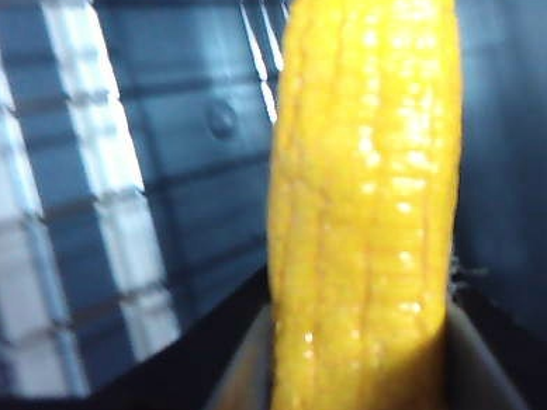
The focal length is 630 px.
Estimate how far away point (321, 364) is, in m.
0.10
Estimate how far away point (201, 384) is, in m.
0.08
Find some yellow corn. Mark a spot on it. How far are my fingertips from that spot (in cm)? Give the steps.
Where the fingertips would meet: pixel (357, 281), depth ≈ 13.4 cm
Yellow corn: pixel (367, 129), depth ≈ 9.9 cm
Forward = object depth - fingertip depth = 9.9 - 13.4 = -3.5 cm
Right of the fingertips ≈ 0.2 cm
Down from the fingertips ≈ -3.1 cm
Distance = sqrt(forward^2 + right^2 + down^2) = sqrt((-3.5)^2 + 0.2^2 + (-3.1)^2) = 4.7 cm
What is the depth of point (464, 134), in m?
0.31
